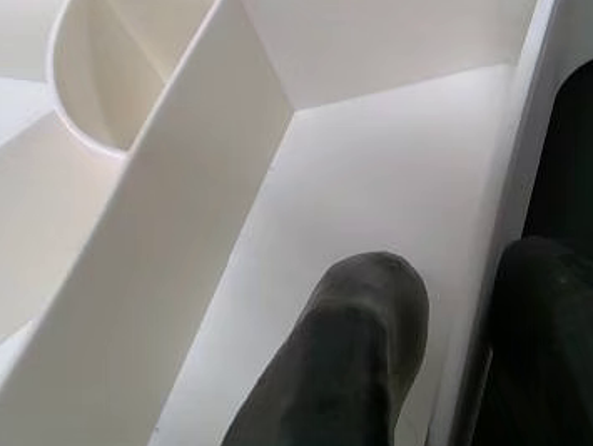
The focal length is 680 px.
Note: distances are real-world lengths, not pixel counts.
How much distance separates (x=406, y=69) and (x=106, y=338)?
8.0 cm

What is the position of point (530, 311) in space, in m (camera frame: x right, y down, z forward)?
(0.027, 0.010, 0.075)

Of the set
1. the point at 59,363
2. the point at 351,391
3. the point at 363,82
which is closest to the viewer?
the point at 351,391

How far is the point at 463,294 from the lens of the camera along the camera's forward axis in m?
0.09

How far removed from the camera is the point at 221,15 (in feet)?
0.46

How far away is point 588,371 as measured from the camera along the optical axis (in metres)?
0.06

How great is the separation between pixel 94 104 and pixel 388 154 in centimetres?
6.6

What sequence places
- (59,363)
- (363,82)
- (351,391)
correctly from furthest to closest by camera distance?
(363,82), (59,363), (351,391)

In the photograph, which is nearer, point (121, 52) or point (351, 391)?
point (351, 391)

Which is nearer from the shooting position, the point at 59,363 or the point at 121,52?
the point at 59,363

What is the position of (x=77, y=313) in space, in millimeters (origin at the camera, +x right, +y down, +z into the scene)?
(-35, 15, 115)

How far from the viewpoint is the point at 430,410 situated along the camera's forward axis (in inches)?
3.30

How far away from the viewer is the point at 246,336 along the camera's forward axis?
0.420 ft

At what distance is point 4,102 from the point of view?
0.18 m

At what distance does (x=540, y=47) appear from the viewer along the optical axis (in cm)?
10.7

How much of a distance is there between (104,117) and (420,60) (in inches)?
2.76

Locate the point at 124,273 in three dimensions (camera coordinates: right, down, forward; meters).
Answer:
(-0.029, 0.009, 0.123)

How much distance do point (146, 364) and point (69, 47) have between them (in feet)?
0.24

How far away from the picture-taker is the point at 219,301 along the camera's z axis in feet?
0.44

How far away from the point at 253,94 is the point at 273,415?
0.333 ft

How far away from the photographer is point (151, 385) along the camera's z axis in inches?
4.92

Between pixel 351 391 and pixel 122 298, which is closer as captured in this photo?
pixel 351 391
